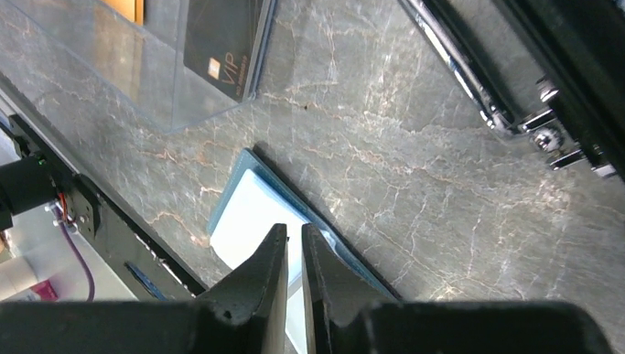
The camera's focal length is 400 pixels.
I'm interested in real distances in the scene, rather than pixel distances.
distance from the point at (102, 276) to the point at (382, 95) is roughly 53 cm
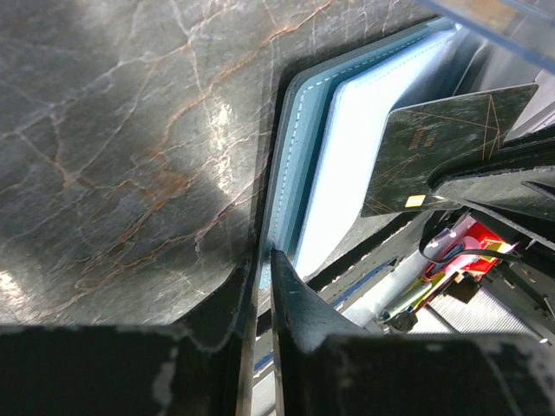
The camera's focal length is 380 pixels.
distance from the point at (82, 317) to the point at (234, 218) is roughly 5 cm
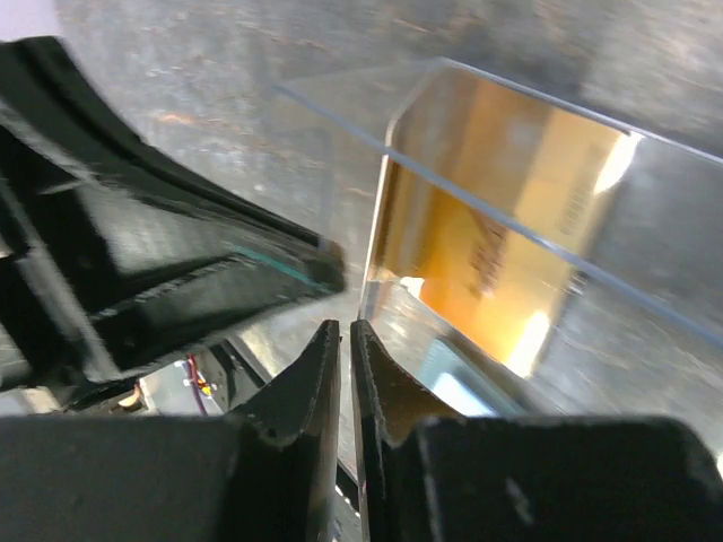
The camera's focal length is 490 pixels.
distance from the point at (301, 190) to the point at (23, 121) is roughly 14 cm
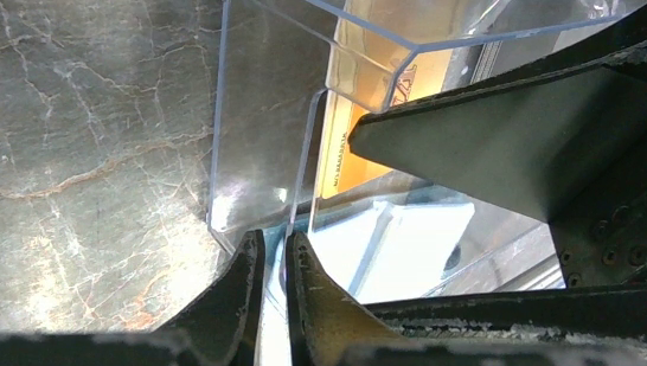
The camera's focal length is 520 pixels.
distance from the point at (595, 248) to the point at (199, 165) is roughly 12 cm
